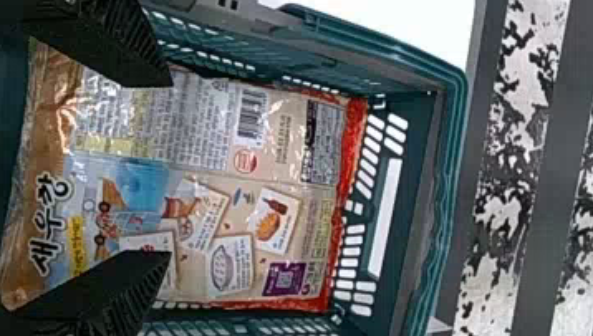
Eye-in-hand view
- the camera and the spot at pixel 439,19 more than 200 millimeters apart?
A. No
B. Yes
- B
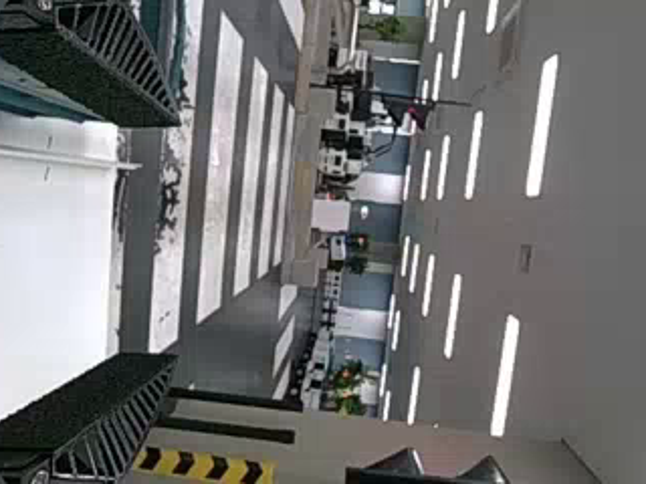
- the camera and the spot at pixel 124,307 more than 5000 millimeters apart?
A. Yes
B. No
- B
